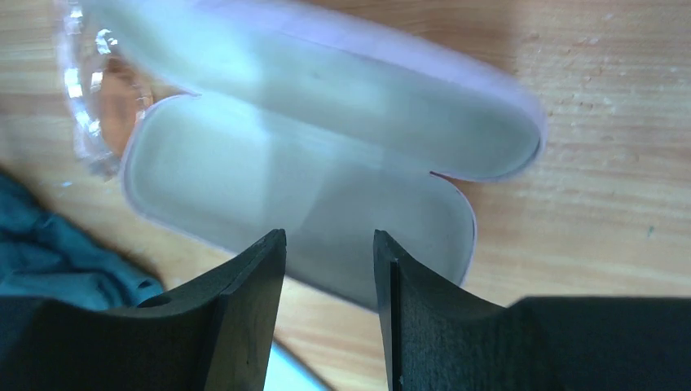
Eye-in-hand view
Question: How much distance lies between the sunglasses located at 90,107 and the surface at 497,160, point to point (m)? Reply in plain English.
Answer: Best guess: 0.219 m.

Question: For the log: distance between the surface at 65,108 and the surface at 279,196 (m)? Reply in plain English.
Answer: Just about 0.151 m.

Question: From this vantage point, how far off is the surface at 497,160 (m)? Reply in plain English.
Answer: Maybe 0.133 m.

